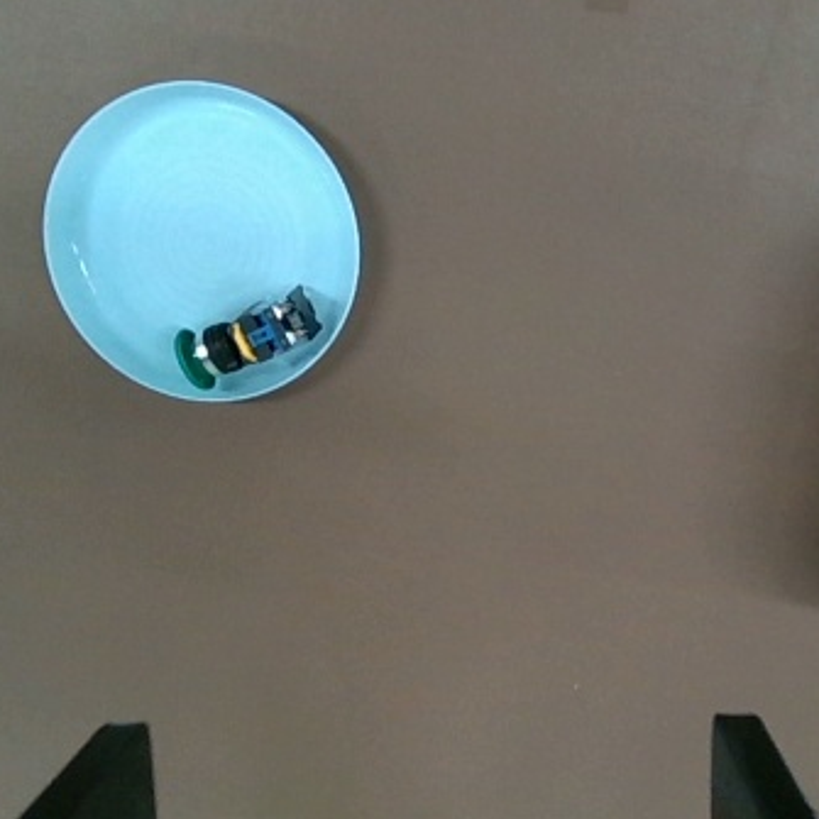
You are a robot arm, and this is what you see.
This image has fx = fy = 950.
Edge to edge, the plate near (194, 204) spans eighteen centimetres.
